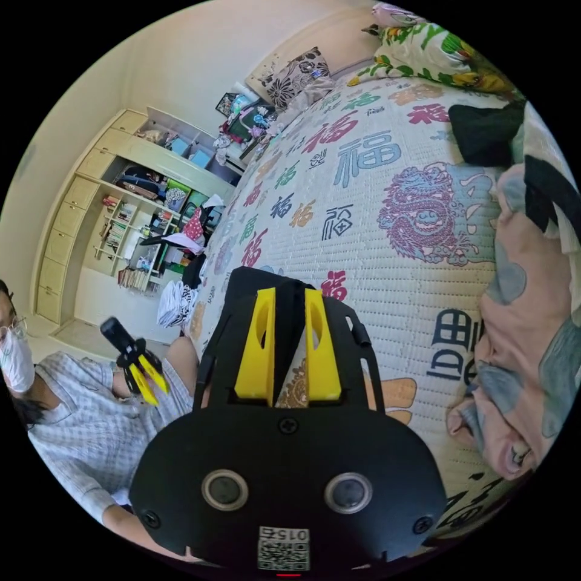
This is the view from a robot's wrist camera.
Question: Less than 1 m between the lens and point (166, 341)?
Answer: no

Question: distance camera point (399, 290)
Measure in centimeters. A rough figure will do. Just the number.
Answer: 16

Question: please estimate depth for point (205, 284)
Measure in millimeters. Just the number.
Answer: 723

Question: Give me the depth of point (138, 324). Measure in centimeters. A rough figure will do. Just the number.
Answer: 218

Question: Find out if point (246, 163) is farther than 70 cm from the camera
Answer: yes

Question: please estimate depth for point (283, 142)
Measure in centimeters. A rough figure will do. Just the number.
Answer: 68

